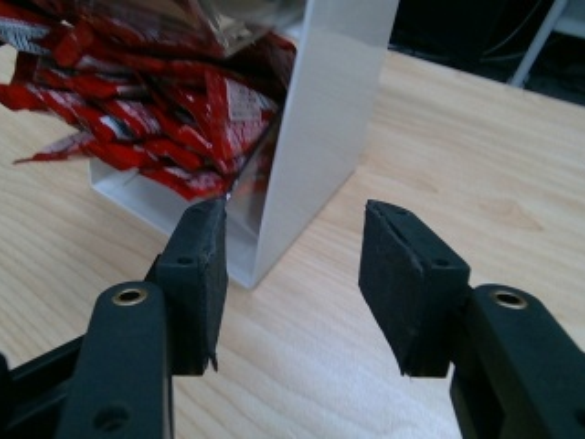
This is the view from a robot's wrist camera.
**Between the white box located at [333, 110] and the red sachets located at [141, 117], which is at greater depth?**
The white box.

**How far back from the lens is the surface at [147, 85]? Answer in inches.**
6.1 in.

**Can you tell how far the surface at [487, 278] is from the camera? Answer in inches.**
9.2 in.

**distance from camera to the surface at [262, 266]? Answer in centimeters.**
21.3 cm.

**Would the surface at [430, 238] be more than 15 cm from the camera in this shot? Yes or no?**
No.

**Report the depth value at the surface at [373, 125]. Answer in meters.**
0.329 m.

